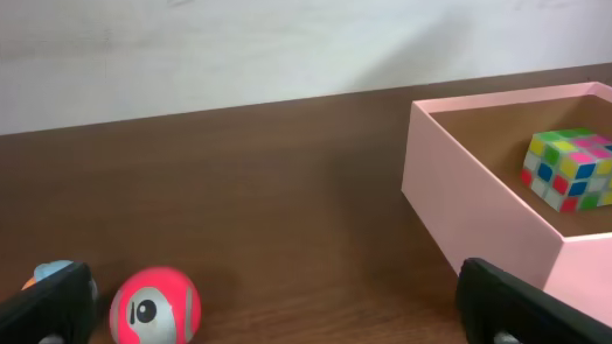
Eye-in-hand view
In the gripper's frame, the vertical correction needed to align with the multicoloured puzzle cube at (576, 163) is 8.0cm down.
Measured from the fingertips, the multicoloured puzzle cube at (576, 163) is 33.5cm away.
